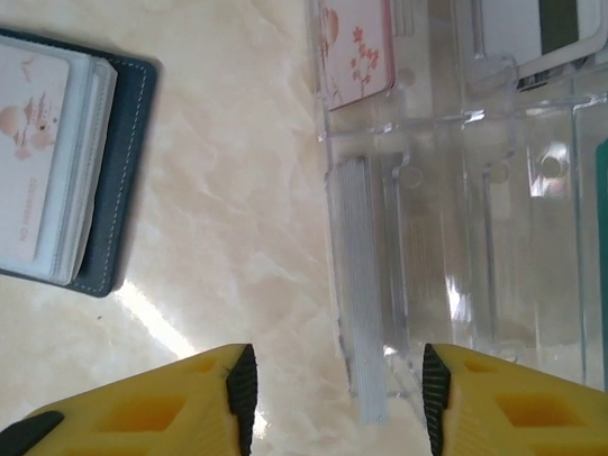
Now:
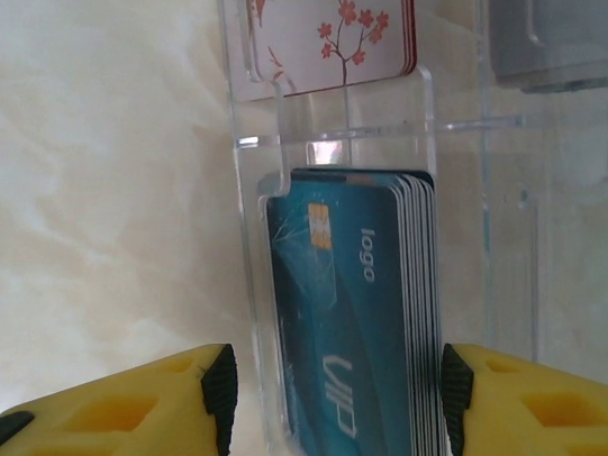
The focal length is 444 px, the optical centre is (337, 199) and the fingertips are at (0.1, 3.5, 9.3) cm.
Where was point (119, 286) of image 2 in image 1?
[246, 229]
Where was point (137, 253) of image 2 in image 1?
[257, 209]
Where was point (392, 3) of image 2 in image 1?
[380, 43]
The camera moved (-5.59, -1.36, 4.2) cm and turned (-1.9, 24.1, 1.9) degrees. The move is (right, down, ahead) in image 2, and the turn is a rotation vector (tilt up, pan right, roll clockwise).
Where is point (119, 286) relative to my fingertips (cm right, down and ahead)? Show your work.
Same point in image 1: (246, 229)
Lens distortion: small
Without the rotation = (246, 229) rotated by (1.9, -24.1, -1.9) degrees = (20, 226)
Parallax in x = 20 - 119 = -99 px
Pixels from centre = 20 - 337 = -317 px
Depth = (focal length × move right - pixels from centre × move ahead) / parallax = (444 × (-5.59) - (-317) × 4.2) / (-99) = (-2481.96 - (-1331.4)) / (-99) = -1150.56 / (-99) = 11.6 cm
Right of the camera = (x - centre x) × depth / focal length = (119 - 337) × 11.6 / 444 = -5.7 cm
Down from the camera = (y - centre y) × depth / focal length = (286 - 199) × 11.6 / 444 = 2.3 cm
From the fingertips = (right, down, depth) - fingertips = (-5.7, 2.3, 11.6) - (0.1, 3.5, 9.3) = (-5.8, -1.2, 2.3) cm
Would closing now pinch that exact spot? no
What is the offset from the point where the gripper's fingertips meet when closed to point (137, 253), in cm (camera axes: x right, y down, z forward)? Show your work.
Same point in image 1: (257, 209)
Lens distortion: small
Without the rotation = (257, 209) rotated by (1.9, -24.1, -1.9) degrees = (34, 201)
Parallax in x = 34 - 137 = -103 px
Pixels from centre = 34 - 337 = -303 px
Depth = (focal length × move right - pixels from centre × move ahead) / parallax = (444 × (-5.59) - (-303) × 4.2) / (-103) = (-2481.96 - (-1272.6)) / (-103) = -1209.36 / (-103) = 11.7 cm
Right of the camera = (x - centre x) × depth / focal length = (137 - 337) × 11.7 / 444 = -5.3 cm
Down from the camera = (y - centre y) × depth / focal length = (253 - 199) × 11.7 / 444 = 1.4 cm
From the fingertips = (right, down, depth) - fingertips = (-5.3, 1.4, 11.7) - (0.1, 3.5, 9.3) = (-5.4, -2.1, 2.4) cm
Would closing now pinch that exact spot? no
